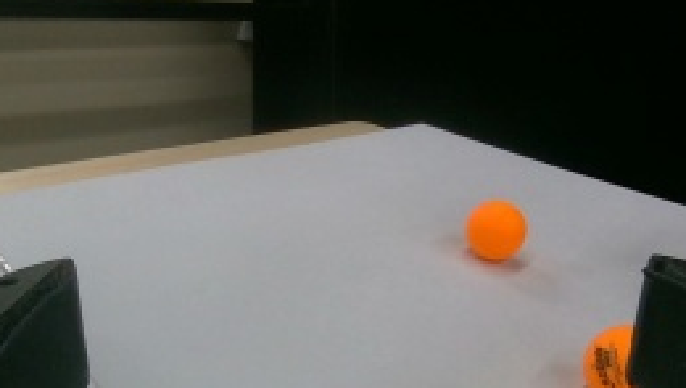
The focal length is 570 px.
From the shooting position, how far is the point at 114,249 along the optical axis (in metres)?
0.339

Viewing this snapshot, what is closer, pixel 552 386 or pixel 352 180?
pixel 552 386

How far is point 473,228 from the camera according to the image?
1.274ft

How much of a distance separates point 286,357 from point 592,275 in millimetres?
237

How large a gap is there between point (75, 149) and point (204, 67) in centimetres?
45.6

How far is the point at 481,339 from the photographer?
30.6cm

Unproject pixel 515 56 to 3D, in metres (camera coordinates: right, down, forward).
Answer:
(0.298, -0.236, 1.043)

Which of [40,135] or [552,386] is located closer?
[552,386]

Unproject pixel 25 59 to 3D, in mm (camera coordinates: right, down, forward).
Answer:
(-770, -326, 1348)

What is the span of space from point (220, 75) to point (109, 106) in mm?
375

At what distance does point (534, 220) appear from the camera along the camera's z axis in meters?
0.482

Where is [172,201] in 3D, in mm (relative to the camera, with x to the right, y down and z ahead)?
(-127, 6, 418)

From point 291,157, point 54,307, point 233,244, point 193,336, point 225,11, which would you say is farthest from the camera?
point 225,11

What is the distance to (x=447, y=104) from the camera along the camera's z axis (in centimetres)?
118.8

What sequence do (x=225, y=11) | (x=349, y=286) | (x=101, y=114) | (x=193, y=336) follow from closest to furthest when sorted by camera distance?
(x=193, y=336) < (x=349, y=286) < (x=225, y=11) < (x=101, y=114)

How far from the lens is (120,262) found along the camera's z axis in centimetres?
32.4

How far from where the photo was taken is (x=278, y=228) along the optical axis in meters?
0.400

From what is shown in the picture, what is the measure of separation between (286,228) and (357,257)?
59mm

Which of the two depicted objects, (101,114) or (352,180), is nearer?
(352,180)

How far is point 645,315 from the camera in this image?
0.082 metres

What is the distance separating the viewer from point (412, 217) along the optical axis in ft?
1.479

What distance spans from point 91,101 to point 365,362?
4.730 feet

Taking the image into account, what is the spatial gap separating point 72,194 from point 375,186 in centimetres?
24.9
